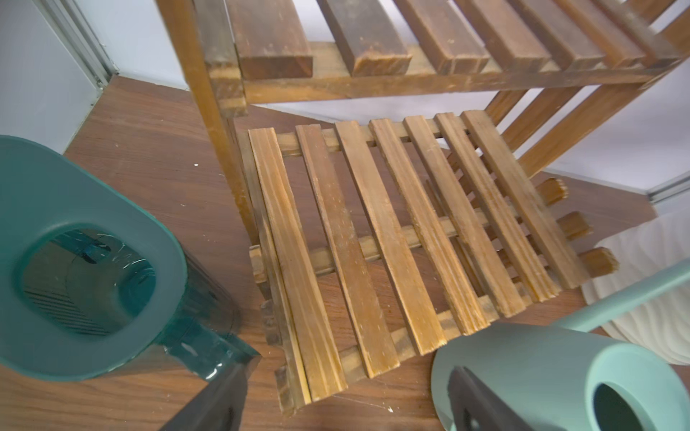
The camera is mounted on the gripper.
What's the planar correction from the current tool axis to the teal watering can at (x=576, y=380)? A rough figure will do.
right: 18 cm, down: 10 cm

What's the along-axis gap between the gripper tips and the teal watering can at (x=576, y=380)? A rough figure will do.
5 cm

